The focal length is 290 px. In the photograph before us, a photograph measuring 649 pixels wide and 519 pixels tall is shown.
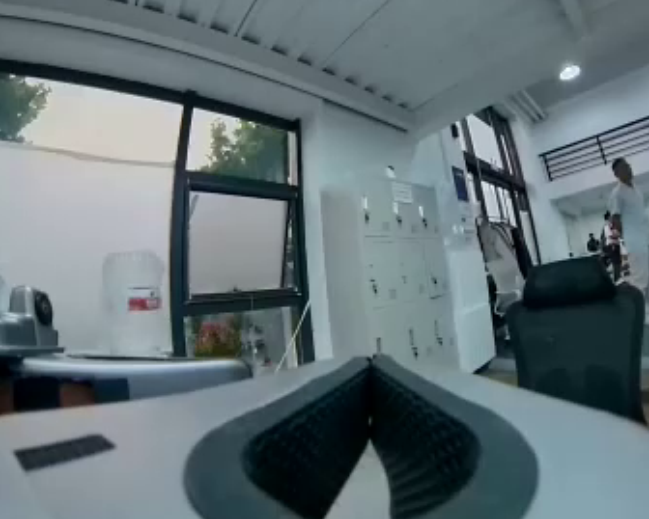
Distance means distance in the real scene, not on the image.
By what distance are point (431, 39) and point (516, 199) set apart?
4.38 meters

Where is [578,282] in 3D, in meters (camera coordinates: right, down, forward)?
(0.901, 0.115, 0.817)

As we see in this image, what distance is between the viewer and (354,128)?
8.098ft

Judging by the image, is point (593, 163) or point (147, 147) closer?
point (147, 147)

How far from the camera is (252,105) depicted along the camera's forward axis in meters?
2.20

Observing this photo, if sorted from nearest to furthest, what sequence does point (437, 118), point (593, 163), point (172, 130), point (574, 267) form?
point (574, 267)
point (172, 130)
point (437, 118)
point (593, 163)

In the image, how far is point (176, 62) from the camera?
5.286 ft

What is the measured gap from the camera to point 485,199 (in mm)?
4182

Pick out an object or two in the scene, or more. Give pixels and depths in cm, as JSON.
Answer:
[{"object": "chair", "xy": [578, 340], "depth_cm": 79.4}]

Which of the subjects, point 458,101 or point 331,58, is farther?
point 458,101

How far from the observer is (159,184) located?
181.3 cm

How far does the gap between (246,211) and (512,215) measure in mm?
4834

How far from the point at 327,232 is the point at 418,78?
168.4 centimetres

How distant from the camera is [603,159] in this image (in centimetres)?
369.8

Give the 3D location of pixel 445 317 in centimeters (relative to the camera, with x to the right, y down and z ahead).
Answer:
(89.6, 45.9, 208.3)

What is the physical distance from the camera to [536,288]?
3.082 feet

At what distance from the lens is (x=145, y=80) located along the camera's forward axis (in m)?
1.71

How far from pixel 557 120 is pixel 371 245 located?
563.9cm
